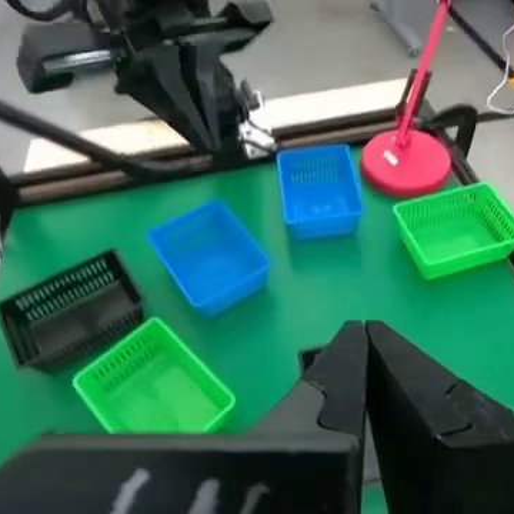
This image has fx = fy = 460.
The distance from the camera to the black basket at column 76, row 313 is 612 mm.
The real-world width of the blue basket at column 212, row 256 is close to 122 mm.
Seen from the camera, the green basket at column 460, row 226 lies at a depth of 686 mm.
